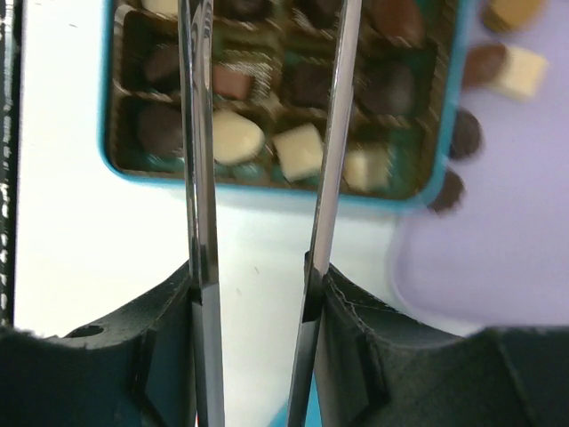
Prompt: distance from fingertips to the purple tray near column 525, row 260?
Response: Roughly 21.6 cm.

